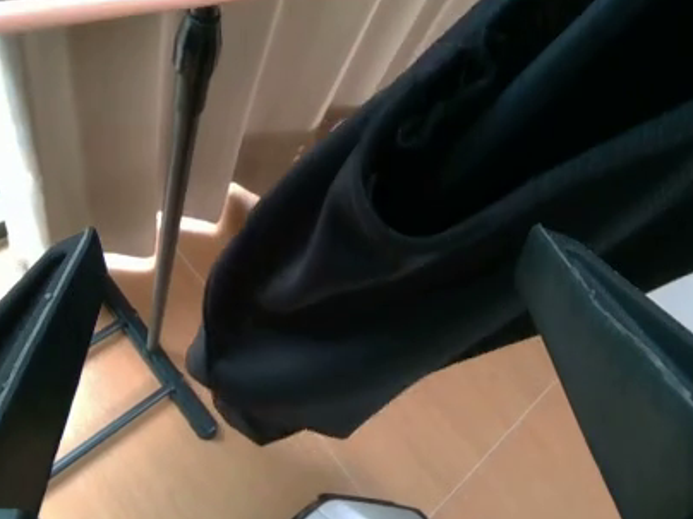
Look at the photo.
1. How far back from the lens is the surface at (470, 375) (cm)?
132.5
2. I want to know how far the surface at (568, 343) is from the surface at (143, 185). (Unit: cm)
89.1
3. What's the depth to the surface at (568, 343) (cm)?
12.9
4. Find the depth of the surface at (110, 394). (Unit: cm)
100.2
5. Find the real distance, not the image one, between the surface at (110, 394) and the surface at (470, 375). (Unit: cm)
80.2
6. Need the closer of the surface at (470, 420) and the surface at (93, 214) to the camera.
surface at (93, 214)
7. Are the camera and the surface at (505, 480) separated by more than 60 cm? Return a boolean.
True
8. What's the length of the vector from the surface at (93, 214) to the surface at (505, 480) (cm)?
100.6
